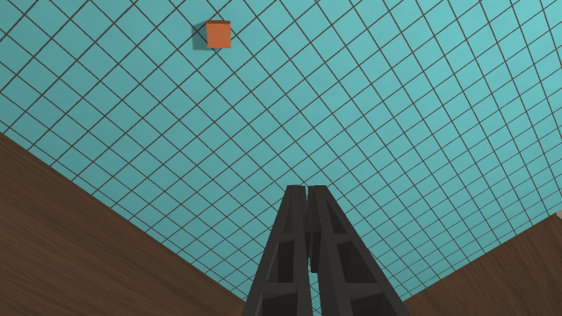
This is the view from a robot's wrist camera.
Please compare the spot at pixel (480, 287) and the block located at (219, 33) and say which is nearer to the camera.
That's the block located at (219, 33).
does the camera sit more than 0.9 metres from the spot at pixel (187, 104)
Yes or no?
No.
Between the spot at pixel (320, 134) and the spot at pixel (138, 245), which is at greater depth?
Looks like the spot at pixel (138, 245).
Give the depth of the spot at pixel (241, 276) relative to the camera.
Approximately 0.542 metres.
